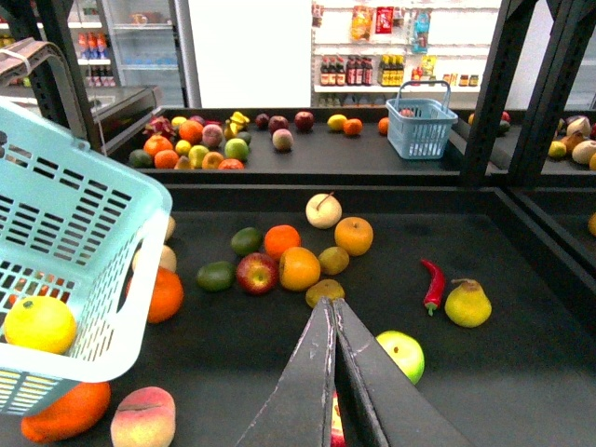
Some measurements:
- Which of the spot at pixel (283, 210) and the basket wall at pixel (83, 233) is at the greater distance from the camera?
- The spot at pixel (283, 210).
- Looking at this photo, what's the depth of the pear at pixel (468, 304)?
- 617mm.
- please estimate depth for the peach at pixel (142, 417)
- 437mm.
